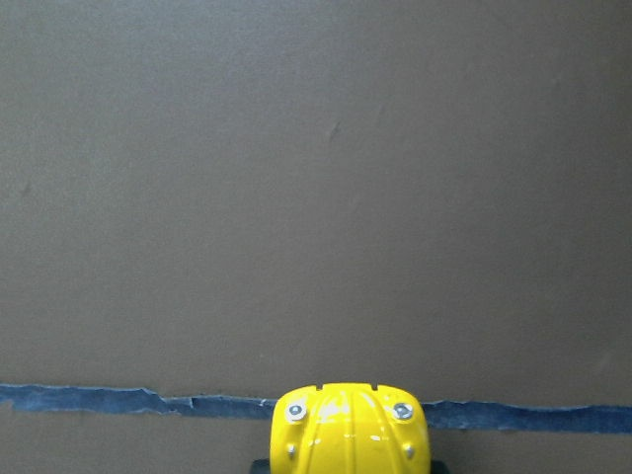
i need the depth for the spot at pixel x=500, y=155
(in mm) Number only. 181
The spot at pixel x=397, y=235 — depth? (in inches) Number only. 7
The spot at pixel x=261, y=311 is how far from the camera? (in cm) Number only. 17
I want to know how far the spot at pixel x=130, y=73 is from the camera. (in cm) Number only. 19
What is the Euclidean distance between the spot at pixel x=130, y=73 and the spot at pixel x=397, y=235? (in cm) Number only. 13
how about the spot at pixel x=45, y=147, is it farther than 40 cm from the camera No.
